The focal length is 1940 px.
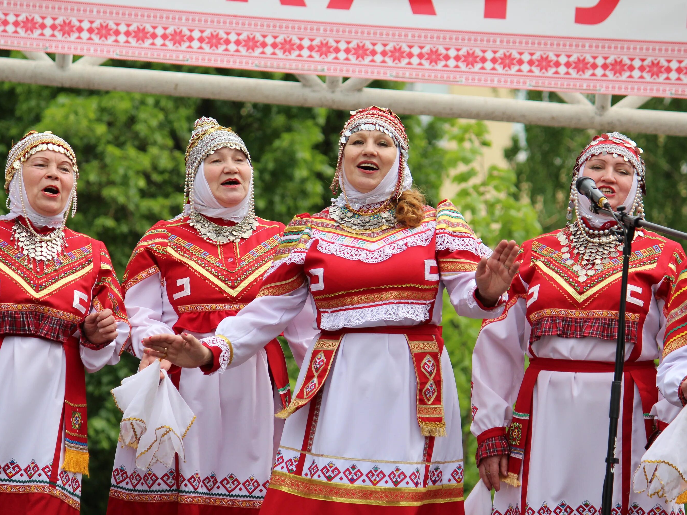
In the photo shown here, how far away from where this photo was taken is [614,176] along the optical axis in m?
8.41

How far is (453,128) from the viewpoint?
78.2 ft

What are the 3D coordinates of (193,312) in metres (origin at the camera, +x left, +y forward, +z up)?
(0.71, 9.18, -0.26)

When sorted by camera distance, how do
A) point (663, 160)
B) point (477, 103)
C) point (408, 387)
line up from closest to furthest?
point (408, 387), point (477, 103), point (663, 160)

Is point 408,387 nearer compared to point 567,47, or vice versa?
point 408,387

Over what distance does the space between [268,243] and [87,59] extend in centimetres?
170

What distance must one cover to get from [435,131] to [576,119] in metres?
9.40

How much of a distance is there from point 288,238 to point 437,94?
9.66ft

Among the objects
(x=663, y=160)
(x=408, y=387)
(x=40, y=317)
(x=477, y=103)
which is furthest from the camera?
(x=663, y=160)

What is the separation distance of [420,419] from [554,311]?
1.04 meters

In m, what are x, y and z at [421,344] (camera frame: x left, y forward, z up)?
(-0.30, 7.49, -0.34)

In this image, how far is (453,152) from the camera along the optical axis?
19004mm

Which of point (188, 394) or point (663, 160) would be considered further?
point (663, 160)

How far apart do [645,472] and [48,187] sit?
3618 millimetres

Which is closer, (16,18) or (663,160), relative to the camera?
(16,18)

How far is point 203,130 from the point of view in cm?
999

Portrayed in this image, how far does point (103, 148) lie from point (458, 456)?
28.7 feet

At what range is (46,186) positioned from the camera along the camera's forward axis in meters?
9.31

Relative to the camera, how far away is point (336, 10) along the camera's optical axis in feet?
33.7

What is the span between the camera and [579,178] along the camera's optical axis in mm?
7527

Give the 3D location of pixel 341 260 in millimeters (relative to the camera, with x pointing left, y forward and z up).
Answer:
(8, 7582, -11)

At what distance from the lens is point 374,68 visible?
1026 cm

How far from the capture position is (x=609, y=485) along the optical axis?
256 inches
